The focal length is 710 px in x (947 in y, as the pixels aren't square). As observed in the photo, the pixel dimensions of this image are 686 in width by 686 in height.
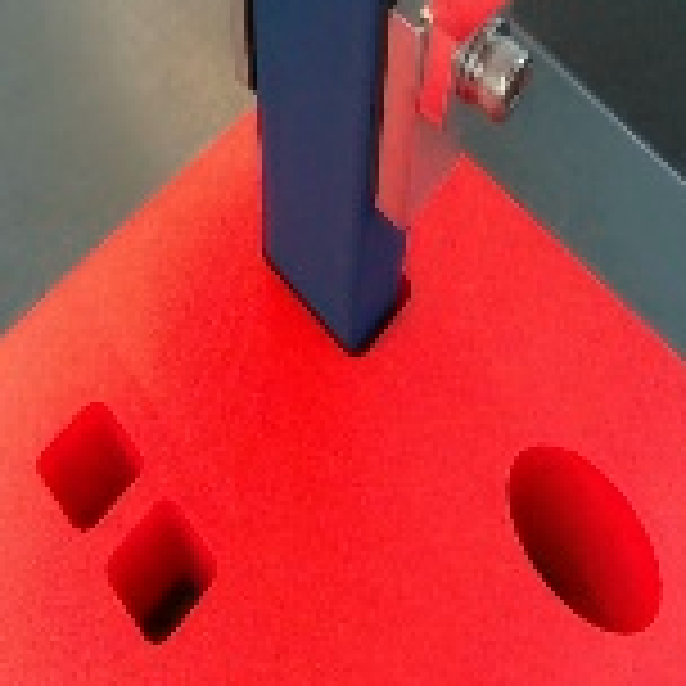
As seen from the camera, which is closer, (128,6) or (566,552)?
(566,552)

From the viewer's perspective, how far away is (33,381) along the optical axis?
0.161m

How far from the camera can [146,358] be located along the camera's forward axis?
0.166 meters

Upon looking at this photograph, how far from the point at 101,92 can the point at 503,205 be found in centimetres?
15.4

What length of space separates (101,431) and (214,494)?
0.108ft

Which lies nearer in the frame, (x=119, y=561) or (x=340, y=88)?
(x=340, y=88)

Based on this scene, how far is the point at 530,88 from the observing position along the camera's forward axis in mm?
284

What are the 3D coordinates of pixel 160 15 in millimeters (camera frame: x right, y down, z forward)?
(-74, -99, 274)

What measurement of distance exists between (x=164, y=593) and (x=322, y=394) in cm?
5.8

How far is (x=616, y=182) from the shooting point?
0.271m

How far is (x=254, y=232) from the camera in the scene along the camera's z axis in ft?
0.601

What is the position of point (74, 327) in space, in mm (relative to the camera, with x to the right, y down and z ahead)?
(-65, -3, 167)

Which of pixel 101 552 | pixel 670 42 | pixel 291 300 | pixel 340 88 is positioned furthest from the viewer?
pixel 670 42

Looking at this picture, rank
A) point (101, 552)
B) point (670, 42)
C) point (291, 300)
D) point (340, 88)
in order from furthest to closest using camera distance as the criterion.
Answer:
point (670, 42)
point (291, 300)
point (101, 552)
point (340, 88)

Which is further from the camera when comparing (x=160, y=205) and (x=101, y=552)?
(x=160, y=205)

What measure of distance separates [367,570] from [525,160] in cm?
15.9

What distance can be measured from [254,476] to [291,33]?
0.073 metres

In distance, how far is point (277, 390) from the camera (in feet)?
0.551

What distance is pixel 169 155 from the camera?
249 millimetres

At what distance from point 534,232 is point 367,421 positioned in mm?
65

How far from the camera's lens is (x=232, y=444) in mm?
162

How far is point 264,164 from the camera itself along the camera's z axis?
161 mm

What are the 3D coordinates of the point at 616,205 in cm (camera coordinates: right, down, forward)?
(10.2, -3.9, 26.7)
